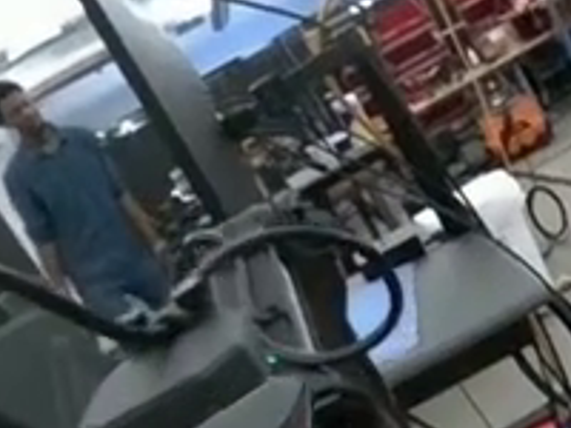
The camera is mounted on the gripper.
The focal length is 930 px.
How far does point 401,124 lie from the point of view of this shot? Tell me briefly.
=> 62.0 inches, roughly.
How far away from the viewer does point 346,38 sit? Tell me briefly.
=> Approximately 57.8 inches.
which one is more distant point 432,312 or point 169,124
Tell me briefly.
=> Farther: point 432,312
Camera distance of point 501,338? Tell me briefly.
=> 44.5 inches.
What is the distance between the camera and point 212,195? Tell me briefly.
=> Around 40.8 inches.
